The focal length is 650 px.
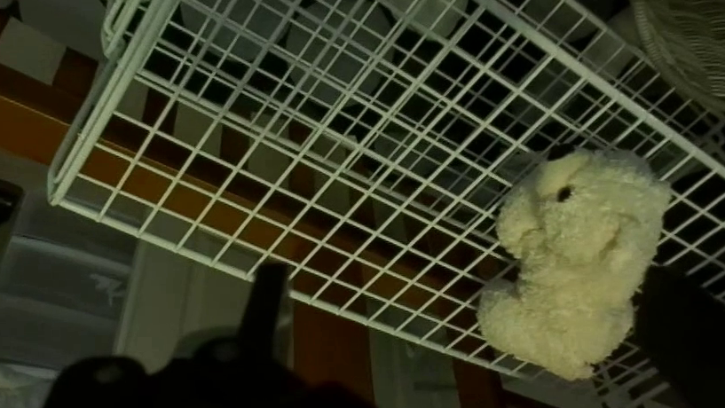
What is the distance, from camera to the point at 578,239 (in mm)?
366

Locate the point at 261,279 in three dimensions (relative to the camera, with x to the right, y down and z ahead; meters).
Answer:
(-0.023, 0.017, 0.146)

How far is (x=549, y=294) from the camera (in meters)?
0.409

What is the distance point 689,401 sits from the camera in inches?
5.44

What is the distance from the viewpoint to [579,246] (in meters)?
0.367

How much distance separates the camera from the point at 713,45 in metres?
0.551

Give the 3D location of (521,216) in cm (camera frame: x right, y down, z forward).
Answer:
(9.9, 0.8, 40.9)

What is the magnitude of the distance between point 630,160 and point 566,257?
66 millimetres

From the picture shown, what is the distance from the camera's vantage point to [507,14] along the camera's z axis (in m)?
0.349

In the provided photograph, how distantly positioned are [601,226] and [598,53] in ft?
1.405

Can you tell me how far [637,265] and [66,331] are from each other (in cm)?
150.0

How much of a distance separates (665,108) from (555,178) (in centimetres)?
37.7

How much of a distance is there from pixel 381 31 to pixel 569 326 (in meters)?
0.419

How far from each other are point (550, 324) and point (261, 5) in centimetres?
44.3

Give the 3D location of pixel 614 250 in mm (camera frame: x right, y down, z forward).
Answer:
(138, 26, 362)

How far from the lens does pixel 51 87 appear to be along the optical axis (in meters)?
0.634

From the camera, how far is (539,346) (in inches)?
17.14

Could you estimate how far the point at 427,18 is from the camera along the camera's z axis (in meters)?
0.711
